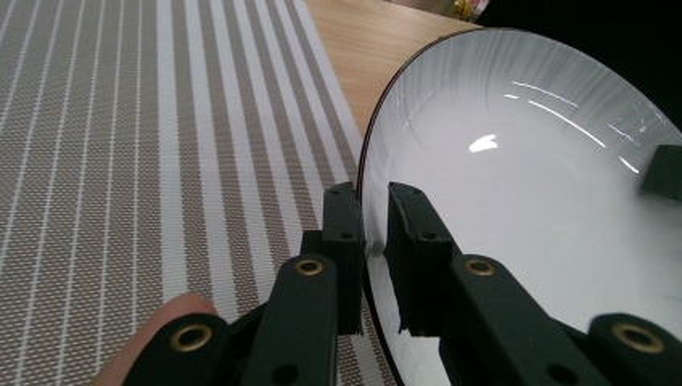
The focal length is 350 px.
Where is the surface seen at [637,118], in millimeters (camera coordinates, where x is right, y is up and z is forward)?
(159, 40, 186)

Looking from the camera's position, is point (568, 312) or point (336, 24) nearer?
point (568, 312)

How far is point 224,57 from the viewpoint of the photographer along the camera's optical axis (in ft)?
0.94

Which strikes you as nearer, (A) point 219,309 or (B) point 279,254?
(A) point 219,309

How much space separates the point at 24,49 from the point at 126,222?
14.4 cm

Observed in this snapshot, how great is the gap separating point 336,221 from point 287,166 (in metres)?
0.17

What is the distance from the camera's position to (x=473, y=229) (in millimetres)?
156

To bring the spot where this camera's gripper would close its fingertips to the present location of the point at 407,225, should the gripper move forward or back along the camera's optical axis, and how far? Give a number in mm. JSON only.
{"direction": "back", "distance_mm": 33}

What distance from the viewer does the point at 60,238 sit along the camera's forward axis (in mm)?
166

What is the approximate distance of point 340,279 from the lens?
0.08 m

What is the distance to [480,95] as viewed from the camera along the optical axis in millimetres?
172

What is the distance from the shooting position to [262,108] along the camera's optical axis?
0.883ft

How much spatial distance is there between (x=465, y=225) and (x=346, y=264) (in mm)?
94

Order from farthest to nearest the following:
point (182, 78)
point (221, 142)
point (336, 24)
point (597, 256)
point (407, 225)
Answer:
point (336, 24) → point (182, 78) → point (221, 142) → point (597, 256) → point (407, 225)

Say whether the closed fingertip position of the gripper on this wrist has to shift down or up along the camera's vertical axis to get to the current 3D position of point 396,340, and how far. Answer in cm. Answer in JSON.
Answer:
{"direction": "down", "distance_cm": 3.0}

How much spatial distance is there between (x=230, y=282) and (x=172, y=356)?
13.8 centimetres

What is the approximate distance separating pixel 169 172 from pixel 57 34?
13.5 centimetres

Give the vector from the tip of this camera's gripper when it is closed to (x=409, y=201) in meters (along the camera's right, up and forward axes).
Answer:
(0.008, 0.005, -0.023)

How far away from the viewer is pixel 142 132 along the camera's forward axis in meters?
0.22

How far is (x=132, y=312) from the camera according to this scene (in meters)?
0.16

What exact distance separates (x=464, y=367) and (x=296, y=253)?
151mm

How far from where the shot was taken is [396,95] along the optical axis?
13.9 cm

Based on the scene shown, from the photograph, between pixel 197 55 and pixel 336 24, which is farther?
pixel 336 24

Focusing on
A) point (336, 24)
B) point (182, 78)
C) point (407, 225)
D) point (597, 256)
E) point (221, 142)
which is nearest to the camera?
point (407, 225)

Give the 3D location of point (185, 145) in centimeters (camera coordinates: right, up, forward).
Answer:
(-10.0, 3.1, 22.3)

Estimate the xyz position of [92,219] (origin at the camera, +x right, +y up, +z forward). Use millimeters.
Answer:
(-127, -13, 177)

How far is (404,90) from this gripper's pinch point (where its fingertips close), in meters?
0.06
